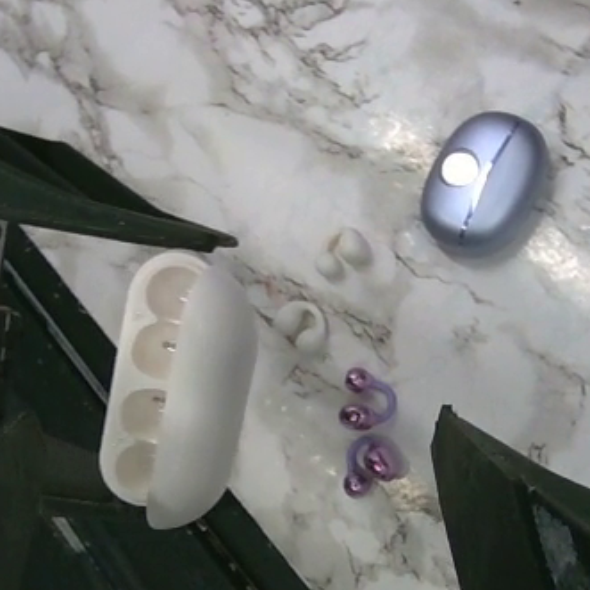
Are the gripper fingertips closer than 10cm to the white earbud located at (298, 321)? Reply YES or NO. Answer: NO
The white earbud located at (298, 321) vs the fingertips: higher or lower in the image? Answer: higher
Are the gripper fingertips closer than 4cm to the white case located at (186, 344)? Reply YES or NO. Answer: YES
